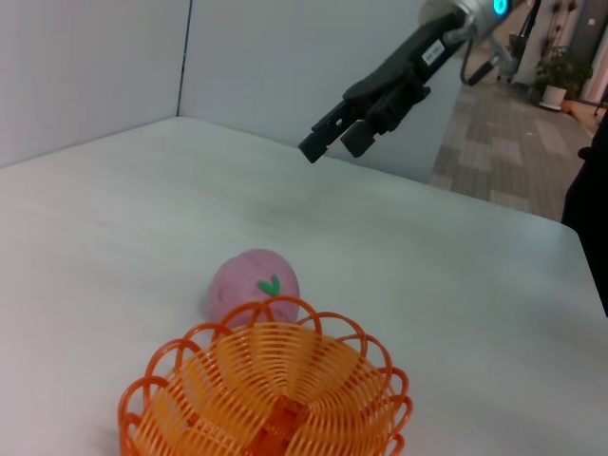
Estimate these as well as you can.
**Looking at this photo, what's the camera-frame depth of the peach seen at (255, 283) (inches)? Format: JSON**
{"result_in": 14.5}

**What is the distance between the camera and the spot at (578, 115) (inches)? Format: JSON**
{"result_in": 163.1}

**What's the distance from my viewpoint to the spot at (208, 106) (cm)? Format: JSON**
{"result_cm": 82.1}

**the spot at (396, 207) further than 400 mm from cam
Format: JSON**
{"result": true}

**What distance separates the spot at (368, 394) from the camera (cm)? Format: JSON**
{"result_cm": 29.0}

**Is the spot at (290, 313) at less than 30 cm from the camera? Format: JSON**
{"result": false}

